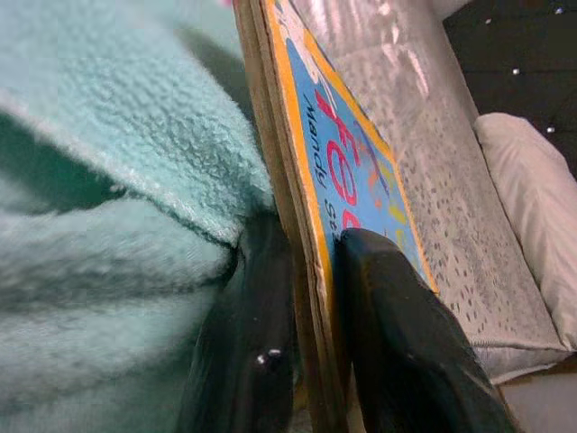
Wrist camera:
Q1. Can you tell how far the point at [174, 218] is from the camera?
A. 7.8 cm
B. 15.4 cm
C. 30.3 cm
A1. A

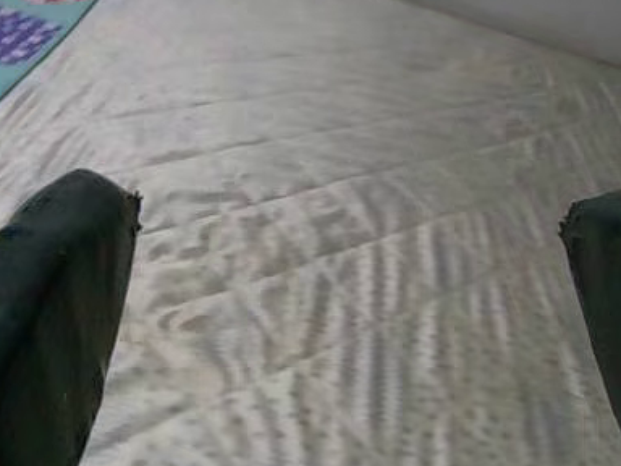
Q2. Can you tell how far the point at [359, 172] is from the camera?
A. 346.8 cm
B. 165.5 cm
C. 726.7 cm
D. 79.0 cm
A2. D

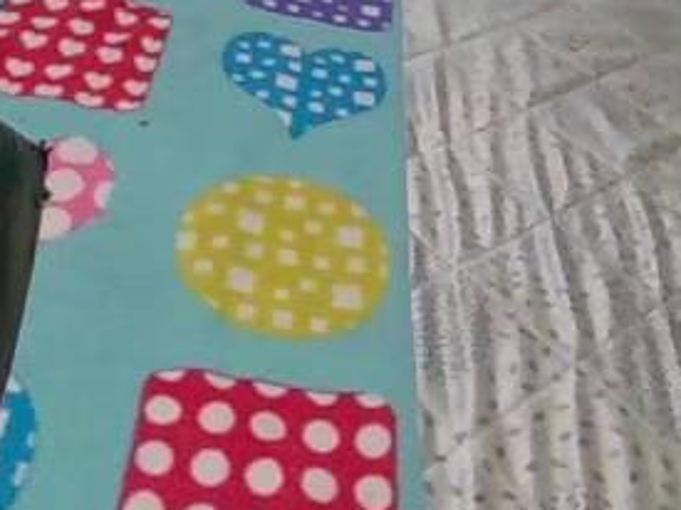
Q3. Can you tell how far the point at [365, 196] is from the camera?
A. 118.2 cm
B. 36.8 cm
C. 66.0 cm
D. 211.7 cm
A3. C

